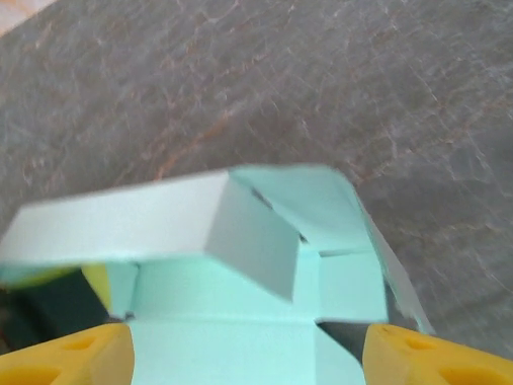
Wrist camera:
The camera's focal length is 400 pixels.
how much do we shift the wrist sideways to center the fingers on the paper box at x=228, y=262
left: 7 millimetres
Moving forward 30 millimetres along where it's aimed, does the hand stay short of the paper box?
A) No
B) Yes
B)
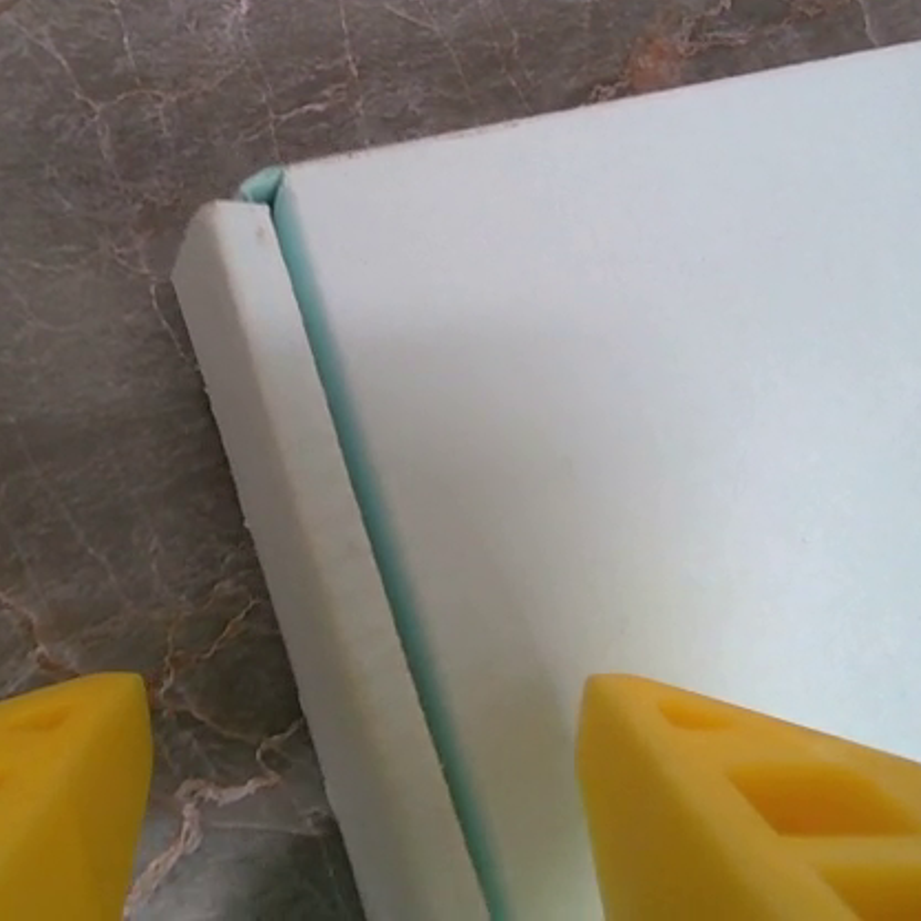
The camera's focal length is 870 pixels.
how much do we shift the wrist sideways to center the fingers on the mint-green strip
left: 11 millimetres
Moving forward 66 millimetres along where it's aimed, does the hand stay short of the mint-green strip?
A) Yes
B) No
B)
